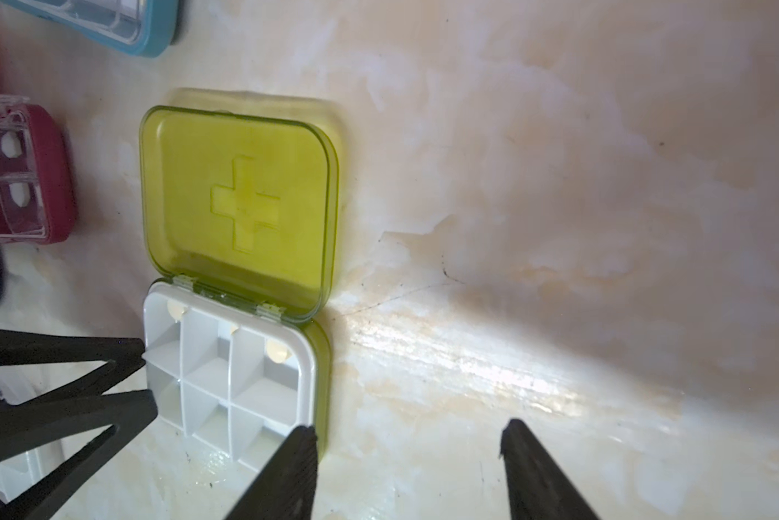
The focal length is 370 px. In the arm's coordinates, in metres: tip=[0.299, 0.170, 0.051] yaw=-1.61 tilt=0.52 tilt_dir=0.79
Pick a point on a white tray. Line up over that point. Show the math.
White tray: pixel (236, 399)
Going straight down, the gripper lands at: (460, 373)
Offset right in the image ≈ -0.092 m
Offset up in the image ≈ -0.021 m
Image right, in the arm's axes = (cos(yaw), sin(yaw)) = (cos(-1.61), sin(-1.61)) = (-0.039, -0.999)
Image up, in the arm's axes = (-sin(yaw), cos(yaw)) = (0.999, -0.039)
Move = offset right × image right + offset up × image up = -0.092 × (-0.039, -0.999) + (-0.021) × (0.999, -0.039) = (-0.017, 0.093) m
Goal = tip + move = (0.299, 0.170) + (-0.017, 0.093) = (0.282, 0.263) m
Length of the move = √((-0.017)² + 0.093²) = 0.095 m
Lined up already (within 0.02 m)? 0.095 ≥ 0.02, so no
